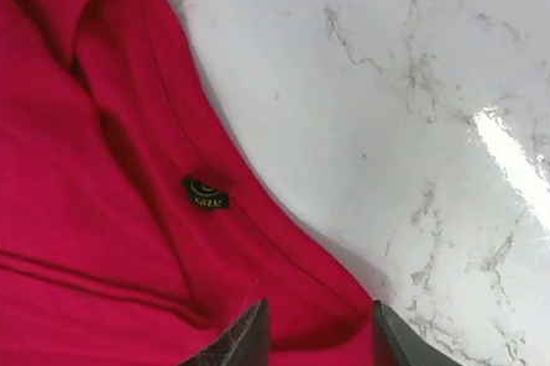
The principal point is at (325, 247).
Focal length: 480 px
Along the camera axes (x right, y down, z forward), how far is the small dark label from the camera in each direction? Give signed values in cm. [-4.5, -1.9, 18.4]
